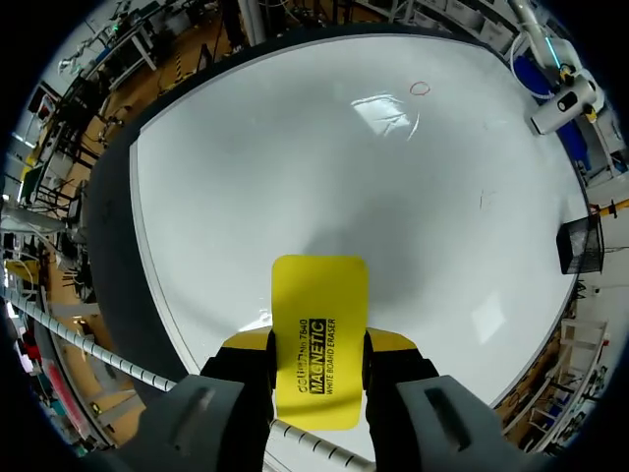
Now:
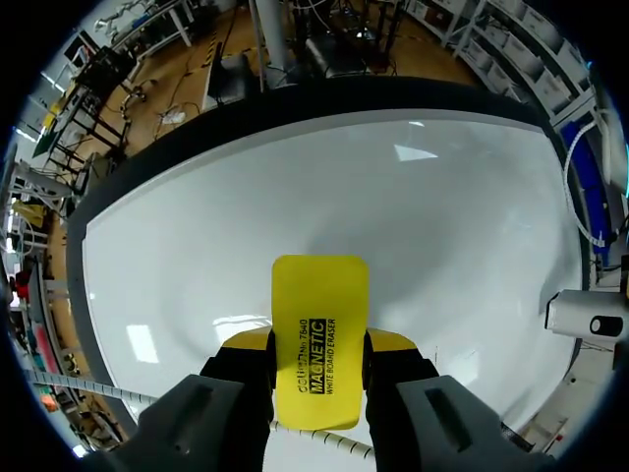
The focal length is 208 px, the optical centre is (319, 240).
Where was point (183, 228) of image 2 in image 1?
[301, 69]
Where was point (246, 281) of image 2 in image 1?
[364, 82]
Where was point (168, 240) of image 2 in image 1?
[287, 76]
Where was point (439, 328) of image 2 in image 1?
[475, 111]
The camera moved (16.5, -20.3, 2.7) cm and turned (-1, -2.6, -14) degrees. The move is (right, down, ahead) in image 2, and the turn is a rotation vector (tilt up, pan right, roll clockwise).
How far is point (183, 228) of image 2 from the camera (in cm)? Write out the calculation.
Match in image 1: (301, 69)
Lens distortion: too large to triangulate
Depth ≈ 16.2 cm
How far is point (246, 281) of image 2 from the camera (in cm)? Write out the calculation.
Match in image 1: (364, 82)
Lens distortion: too large to triangulate
Depth ≈ 15.5 cm
